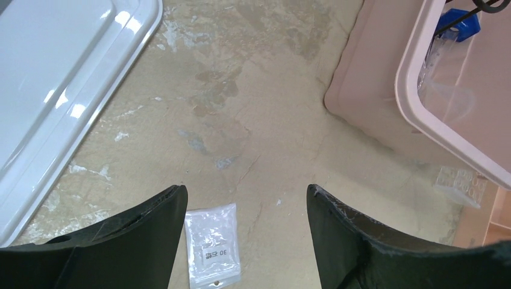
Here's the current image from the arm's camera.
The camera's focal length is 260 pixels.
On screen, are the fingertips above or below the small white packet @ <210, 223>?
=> The fingertips appear above the small white packet @ <210, 223> in the photo.
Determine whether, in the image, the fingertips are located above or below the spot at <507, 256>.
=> The fingertips appear above the spot at <507, 256> in the image.
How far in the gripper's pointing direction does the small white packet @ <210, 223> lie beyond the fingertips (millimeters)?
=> About 51 millimeters, forward only.
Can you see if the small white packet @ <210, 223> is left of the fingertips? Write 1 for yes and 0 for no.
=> 1
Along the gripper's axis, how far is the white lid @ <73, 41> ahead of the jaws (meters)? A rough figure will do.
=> Around 0.14 meters to go.
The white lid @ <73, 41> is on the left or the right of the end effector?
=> Looks like left.
